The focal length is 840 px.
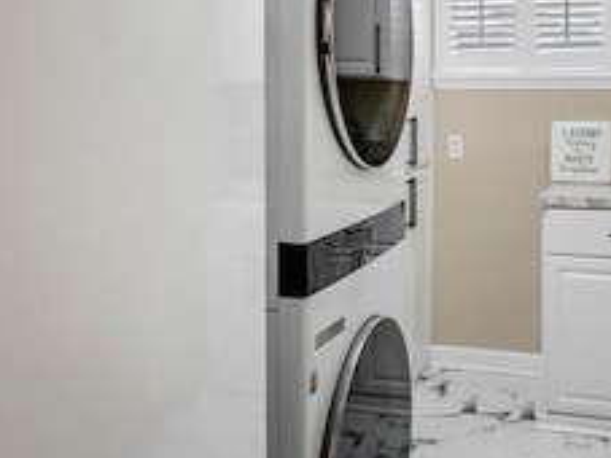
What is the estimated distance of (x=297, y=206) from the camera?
1341 millimetres

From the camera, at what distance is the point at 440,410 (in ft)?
11.6

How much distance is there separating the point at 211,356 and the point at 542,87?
3.07 metres

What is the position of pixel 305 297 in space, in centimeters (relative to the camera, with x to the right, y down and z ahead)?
(1, 10, 137)

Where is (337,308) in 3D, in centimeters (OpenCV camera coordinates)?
(6, 13, 149)

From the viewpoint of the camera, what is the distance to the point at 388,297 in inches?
69.8

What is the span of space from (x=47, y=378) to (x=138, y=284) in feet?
0.49

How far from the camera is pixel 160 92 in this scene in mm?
876

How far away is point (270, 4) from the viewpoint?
52.3 inches

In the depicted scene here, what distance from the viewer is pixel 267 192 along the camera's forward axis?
4.37ft

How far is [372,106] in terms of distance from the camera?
63.0 inches

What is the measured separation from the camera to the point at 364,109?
61.3 inches

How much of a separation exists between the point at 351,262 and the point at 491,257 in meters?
2.54

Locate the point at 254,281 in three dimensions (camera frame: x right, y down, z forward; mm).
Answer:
(-63, 64, 1127)

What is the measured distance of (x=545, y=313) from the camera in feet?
10.7

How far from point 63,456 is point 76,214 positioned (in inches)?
8.0
